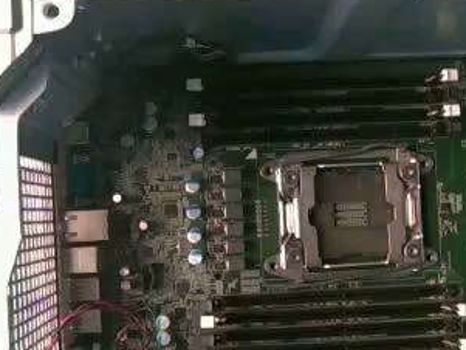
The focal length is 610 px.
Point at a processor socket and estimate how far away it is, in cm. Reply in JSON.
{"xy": [349, 205], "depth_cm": 36.0}
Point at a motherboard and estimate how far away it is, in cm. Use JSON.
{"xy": [298, 234], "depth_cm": 35.5}
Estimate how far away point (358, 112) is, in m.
0.363
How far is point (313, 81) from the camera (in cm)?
36.3
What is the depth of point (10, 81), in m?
0.221
